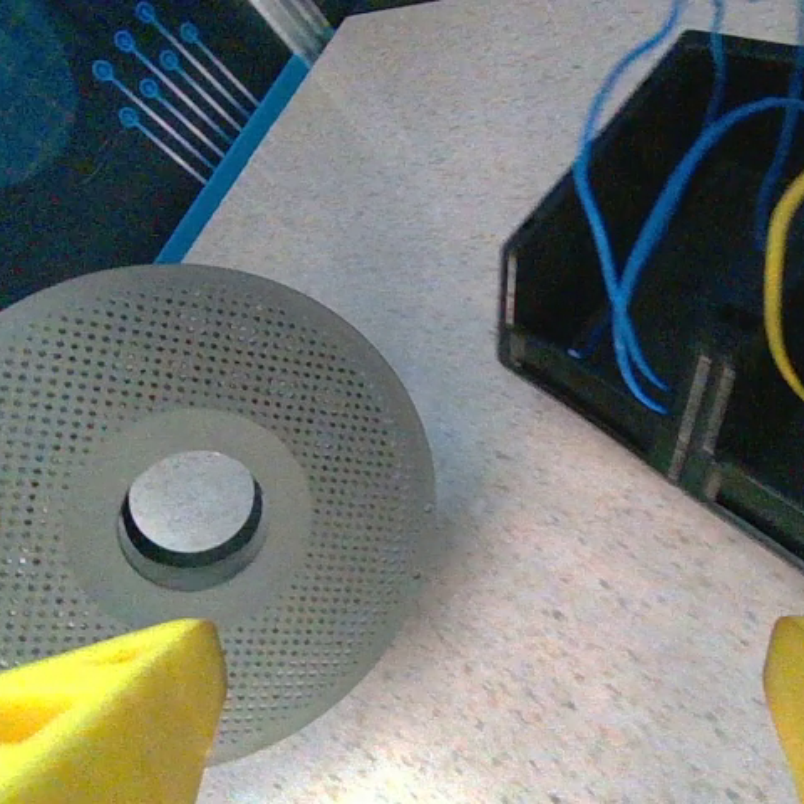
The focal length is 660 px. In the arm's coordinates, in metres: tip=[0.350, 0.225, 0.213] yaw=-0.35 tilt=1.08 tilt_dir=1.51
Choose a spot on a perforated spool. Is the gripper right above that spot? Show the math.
Perforated spool: at (124, 367)
Going straight down, the gripper lands at: (742, 745)
Offset right in the image ≈ -0.163 m
Offset up in the image ≈ 0.118 m
Image right, in the arm's axes = (cos(yaw), sin(yaw)) = (cos(-0.35), sin(-0.35)) = (0.939, -0.343)
Image up, in the arm's axes = (-sin(yaw), cos(yaw)) = (0.343, 0.939)
Move = offset right · image right + offset up · image up = -0.163 · (0.939, -0.343) + 0.118 · (0.343, 0.939) = (-0.113, 0.167) m
New position = tip + move = (0.350, 0.225) + (-0.113, 0.167) = (0.237, 0.392) m
Distance to move = √((-0.113)² + 0.167²) = 0.202 m
Lined up (within 0.02 m)? 0.202 ≥ 0.02, so no
